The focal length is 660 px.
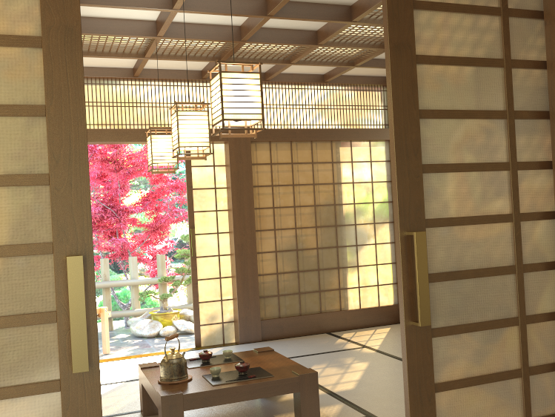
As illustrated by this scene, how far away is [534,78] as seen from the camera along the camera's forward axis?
2.31m

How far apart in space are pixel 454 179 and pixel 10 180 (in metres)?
1.36

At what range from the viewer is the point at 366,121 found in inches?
312

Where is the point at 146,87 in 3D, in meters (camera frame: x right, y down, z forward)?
(-1.39, -1.28, 7.07)

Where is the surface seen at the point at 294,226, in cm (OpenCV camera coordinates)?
(20, 21, 756)

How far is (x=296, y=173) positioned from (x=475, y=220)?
17.8 feet

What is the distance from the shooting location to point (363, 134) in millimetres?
7794

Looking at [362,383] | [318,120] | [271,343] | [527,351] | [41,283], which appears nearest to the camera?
[41,283]

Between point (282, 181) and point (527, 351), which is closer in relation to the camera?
point (527, 351)

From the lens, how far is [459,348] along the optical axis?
2169 mm

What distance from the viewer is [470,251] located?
219 cm

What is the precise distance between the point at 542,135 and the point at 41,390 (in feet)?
5.95

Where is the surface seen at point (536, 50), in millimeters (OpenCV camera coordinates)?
(927, -568, 2312)

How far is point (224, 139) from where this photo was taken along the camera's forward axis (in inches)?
285

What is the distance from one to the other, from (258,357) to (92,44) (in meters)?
3.18

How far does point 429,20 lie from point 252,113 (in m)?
1.37

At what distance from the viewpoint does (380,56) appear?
22.5 ft

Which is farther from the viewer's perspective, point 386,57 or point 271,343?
point 271,343

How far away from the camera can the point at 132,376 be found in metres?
6.00

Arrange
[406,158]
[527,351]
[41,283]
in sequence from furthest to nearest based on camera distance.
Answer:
[527,351] > [406,158] > [41,283]

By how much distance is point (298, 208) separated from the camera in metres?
7.59

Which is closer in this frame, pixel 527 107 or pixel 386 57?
pixel 386 57

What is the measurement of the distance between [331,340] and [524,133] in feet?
16.6
